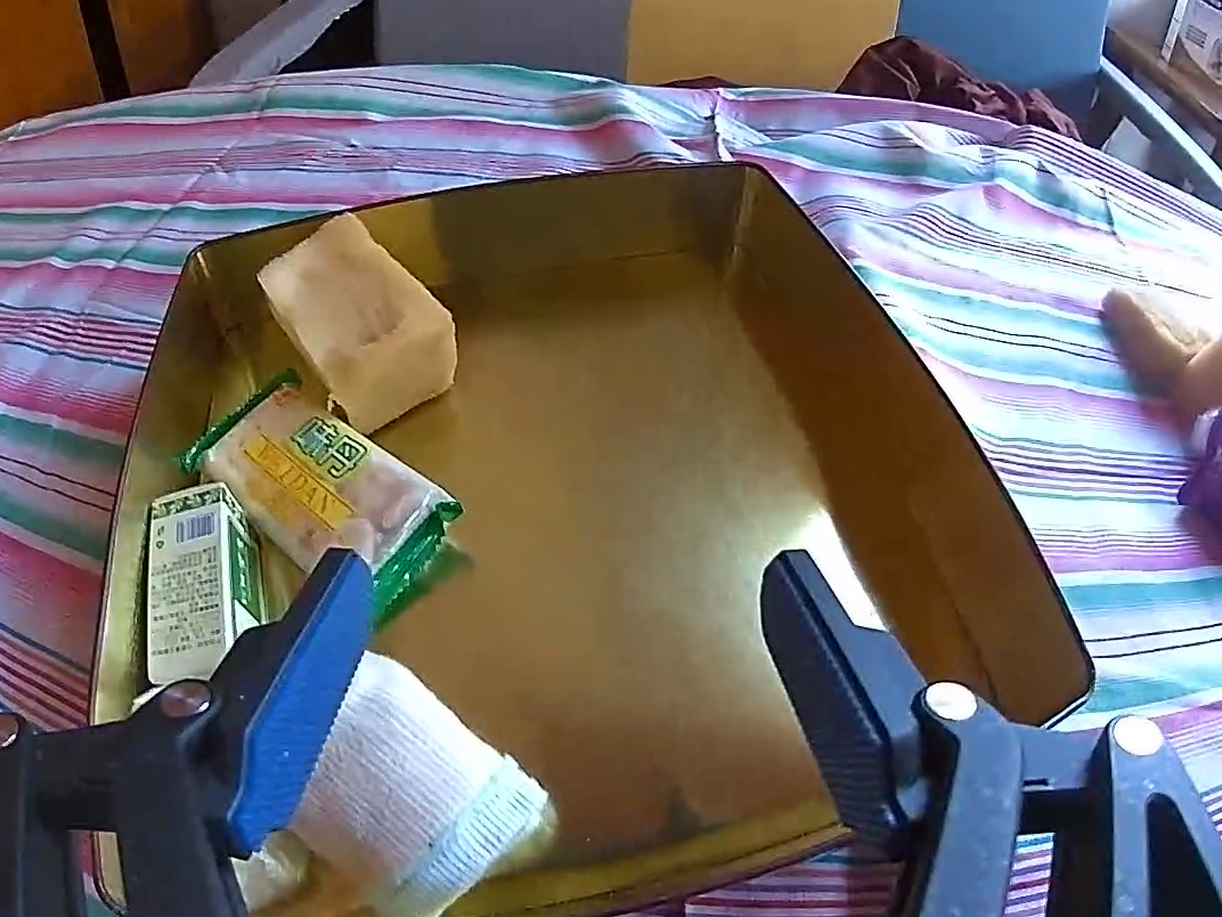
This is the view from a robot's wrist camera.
If a depth map placed the green cracker packet @ (319,487) at the distance where the white gauze roll really is, would the mapped distance for the green cracker packet @ (319,487) be too low or too high?
A) too low B) too high
-> A) too low
Imagine arms parked at each side of the frame. Which arm, left or right, would need to stretch less to reach the white gauze roll?
A) left B) right
-> A) left
Hooking the green cracker packet @ (319,487) and towing it leftward across the picture would take it which way, away from the centre or toward the centre?
A) away from the centre B) toward the centre
-> A) away from the centre
